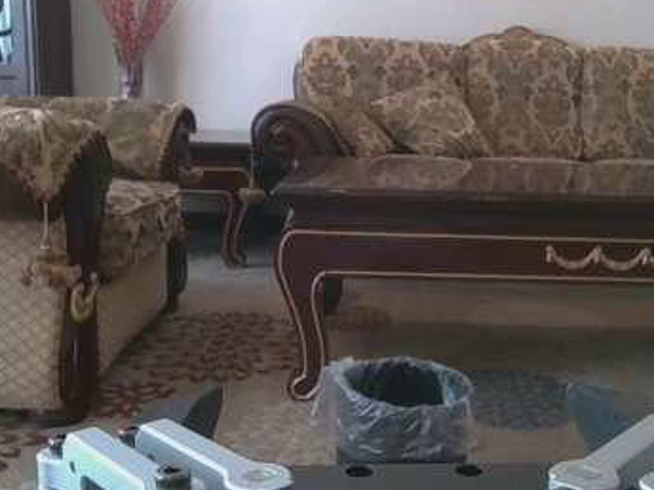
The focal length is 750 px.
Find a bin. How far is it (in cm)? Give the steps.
Position in the image: (394, 411)
Edge pixels: (314, 415), (472, 408)
Span in the image = √((472 - 314)² + (415 - 408)²) = 158 px
Physical span ≈ 25.0 cm
Distance from the camera = focal length × physical span / span in the image = 750 × 25.0 / 158 = 118.7 cm
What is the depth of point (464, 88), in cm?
340.5
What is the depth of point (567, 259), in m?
1.711
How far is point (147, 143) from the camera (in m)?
2.223
